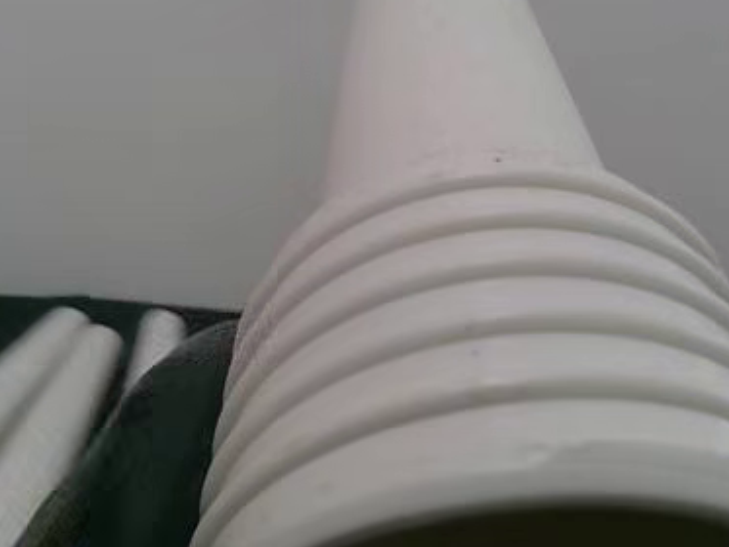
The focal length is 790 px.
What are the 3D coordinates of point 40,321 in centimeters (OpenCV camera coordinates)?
(-22.1, 3.3, 55.4)

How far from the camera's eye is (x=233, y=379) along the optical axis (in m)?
0.069

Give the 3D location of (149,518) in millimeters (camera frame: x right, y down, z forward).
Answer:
(-16, 18, 60)

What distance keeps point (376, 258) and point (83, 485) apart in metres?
0.029

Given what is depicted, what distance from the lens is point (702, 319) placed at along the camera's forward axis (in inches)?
2.32

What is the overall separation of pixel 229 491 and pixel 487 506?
0.018 meters

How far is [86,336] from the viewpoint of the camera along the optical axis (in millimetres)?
496

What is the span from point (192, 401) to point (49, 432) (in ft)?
1.033

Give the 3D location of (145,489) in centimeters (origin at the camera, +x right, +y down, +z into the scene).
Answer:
(-1.7, 1.6, 6.1)

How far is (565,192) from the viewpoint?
0.062 metres

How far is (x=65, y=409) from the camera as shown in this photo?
380 millimetres

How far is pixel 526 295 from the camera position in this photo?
0.179ft

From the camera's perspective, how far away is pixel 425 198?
0.202ft

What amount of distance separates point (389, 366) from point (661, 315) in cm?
2.0

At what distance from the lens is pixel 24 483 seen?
30.8 cm

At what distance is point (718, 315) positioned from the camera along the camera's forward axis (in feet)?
0.198

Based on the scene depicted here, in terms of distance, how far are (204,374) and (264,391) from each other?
0.014 m
